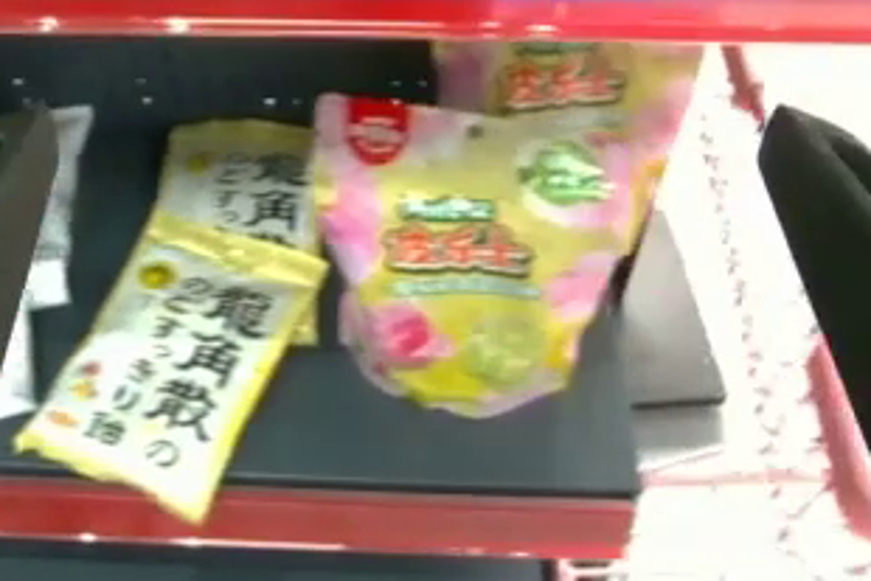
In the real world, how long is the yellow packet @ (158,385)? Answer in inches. 7.2 inches
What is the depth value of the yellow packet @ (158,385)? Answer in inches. 22.9 inches
